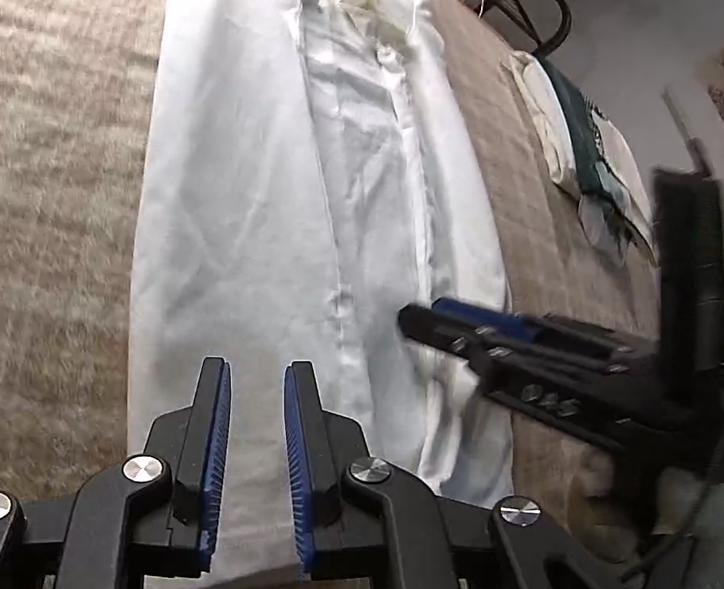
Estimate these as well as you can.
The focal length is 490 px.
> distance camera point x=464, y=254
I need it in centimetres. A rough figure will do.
29 centimetres
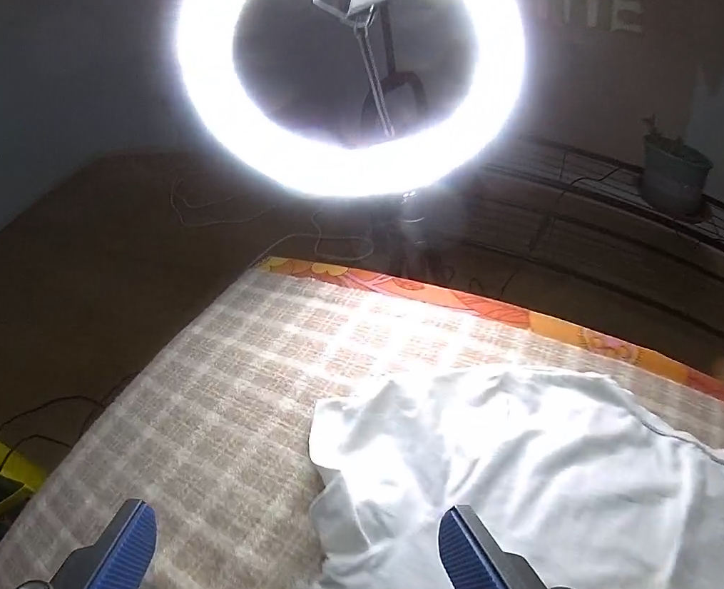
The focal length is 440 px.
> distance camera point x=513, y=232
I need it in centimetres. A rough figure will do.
100 centimetres
